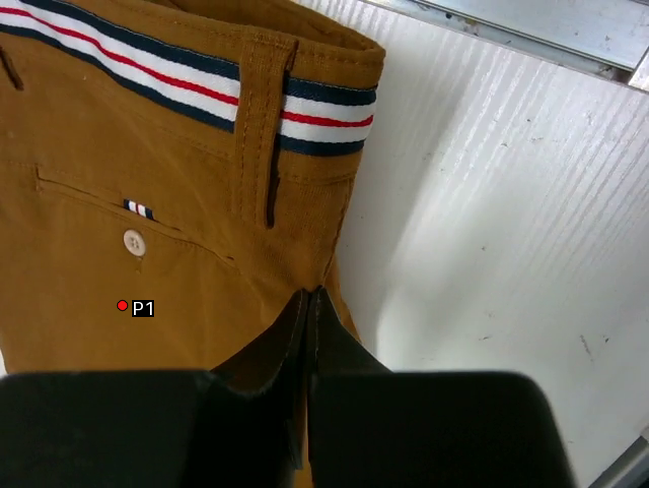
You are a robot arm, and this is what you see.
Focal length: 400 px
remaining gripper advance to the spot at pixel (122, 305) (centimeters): 4.8
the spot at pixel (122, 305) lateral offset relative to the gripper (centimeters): left by 11.9
